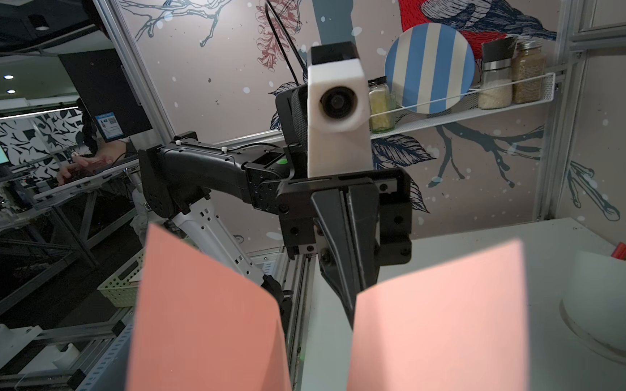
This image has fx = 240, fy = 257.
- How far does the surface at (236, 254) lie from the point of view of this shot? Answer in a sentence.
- The range from the camera to the surface at (236, 254) is 475 millimeters.
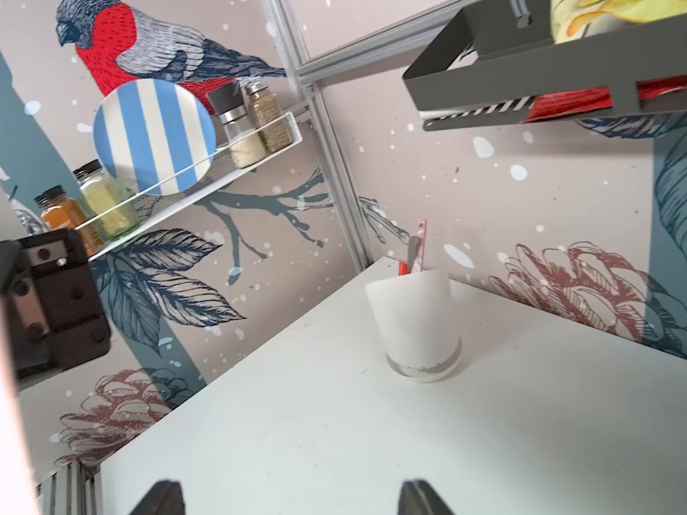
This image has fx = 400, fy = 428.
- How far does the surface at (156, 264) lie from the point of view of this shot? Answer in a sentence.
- The range from the camera to the surface at (156, 264) is 728 millimeters.
